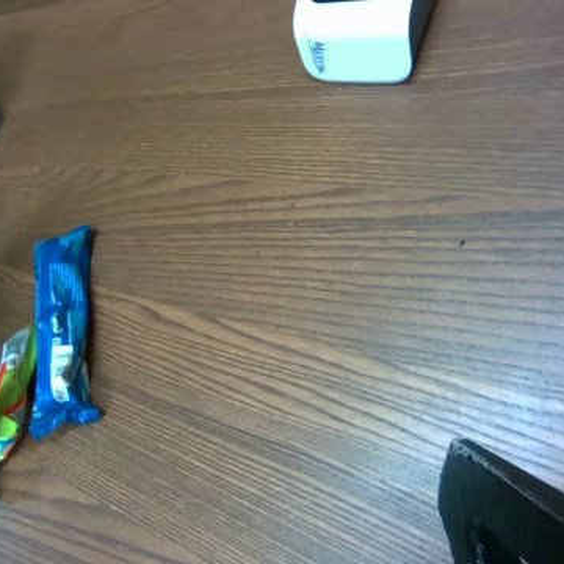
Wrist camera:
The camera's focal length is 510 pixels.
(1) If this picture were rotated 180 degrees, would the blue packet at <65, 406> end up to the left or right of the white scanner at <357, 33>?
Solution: Right
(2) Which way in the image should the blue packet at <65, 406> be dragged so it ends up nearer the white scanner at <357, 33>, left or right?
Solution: Right
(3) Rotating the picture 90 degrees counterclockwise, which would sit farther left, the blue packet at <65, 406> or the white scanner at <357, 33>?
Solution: The white scanner
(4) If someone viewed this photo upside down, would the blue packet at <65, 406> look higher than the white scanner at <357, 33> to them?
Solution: Yes
